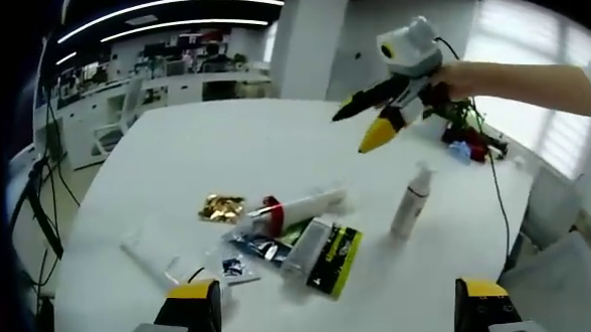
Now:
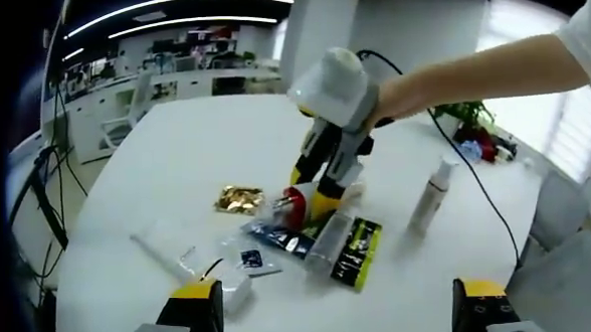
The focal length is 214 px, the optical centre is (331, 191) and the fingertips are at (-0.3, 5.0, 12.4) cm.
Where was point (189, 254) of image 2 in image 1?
[173, 263]
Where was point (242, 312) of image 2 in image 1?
[226, 317]
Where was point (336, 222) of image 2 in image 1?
[313, 230]
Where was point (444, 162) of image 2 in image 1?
[424, 168]
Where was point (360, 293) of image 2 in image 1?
[337, 300]
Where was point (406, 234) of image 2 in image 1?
[386, 240]
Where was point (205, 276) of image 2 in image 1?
[187, 284]
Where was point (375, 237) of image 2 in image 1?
[354, 244]
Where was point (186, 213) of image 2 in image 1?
[172, 223]
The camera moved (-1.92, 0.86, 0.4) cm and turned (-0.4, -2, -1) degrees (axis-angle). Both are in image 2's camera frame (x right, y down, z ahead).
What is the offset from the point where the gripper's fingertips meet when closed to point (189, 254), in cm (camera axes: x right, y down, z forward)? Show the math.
Same point in image 1: (173, 263)
Lens distortion: too large to triangulate
Estimated depth ≈ 17.0 cm
Right of the camera ≈ -14.0 cm
Down from the camera ≈ 6.1 cm
Offset = (right, down, depth) − fingertips = (-14.0, 6.1, 17.0) − (-0.3, 5.0, 12.4) = (-13.7, 1.1, 4.6) cm
Between the fingers? no
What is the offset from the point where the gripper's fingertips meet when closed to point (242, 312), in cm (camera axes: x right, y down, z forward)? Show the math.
Same point in image 1: (226, 317)
Lens distortion: too large to triangulate
Estimated depth ≈ 16.4 cm
Right of the camera ≈ -8.3 cm
Down from the camera ≈ 11.2 cm
Offset = (right, down, depth) − fingertips = (-8.3, 11.2, 16.4) − (-0.3, 5.0, 12.4) = (-8.0, 6.2, 4.0) cm
Between the fingers? no
